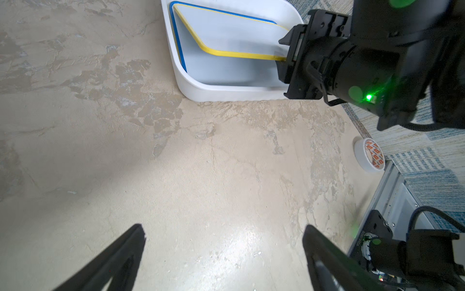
The lateral shift required before the jaws line up with the storage box at pixel (x=201, y=93) is 4.1 centimetres to the left.
Distance from the claw tips to the yellow-framed whiteboard at pixel (x=227, y=32) is estimated at 36.0 centimetres.
The forward distance from the fingertips along the approach axis to the storage box at pixel (x=201, y=93) is 21.8 centimetres.
To line up on the storage box at pixel (x=201, y=93), the camera view shows the gripper should go up.
